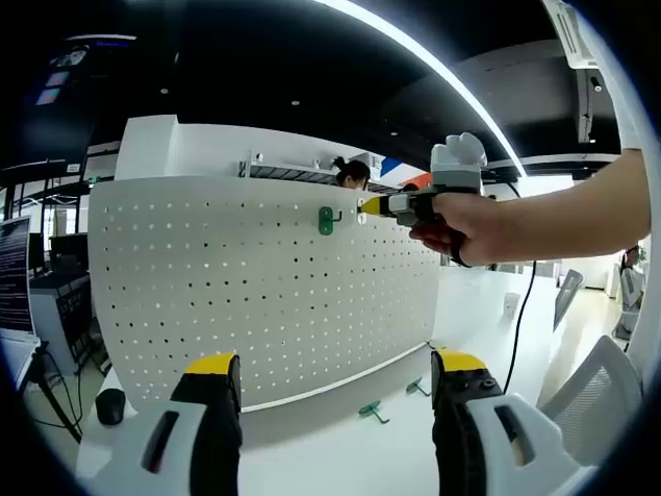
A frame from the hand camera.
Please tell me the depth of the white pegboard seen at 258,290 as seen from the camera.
The white pegboard seen at 258,290 sits about 294 mm away.

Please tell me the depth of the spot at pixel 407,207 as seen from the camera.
The spot at pixel 407,207 sits about 257 mm away.

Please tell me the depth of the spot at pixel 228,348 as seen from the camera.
The spot at pixel 228,348 sits about 271 mm away.

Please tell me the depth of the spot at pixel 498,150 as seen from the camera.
The spot at pixel 498,150 sits about 3235 mm away.

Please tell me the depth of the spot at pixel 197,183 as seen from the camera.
The spot at pixel 197,183 sits about 241 mm away.

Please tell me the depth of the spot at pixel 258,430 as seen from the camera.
The spot at pixel 258,430 sits about 238 mm away.

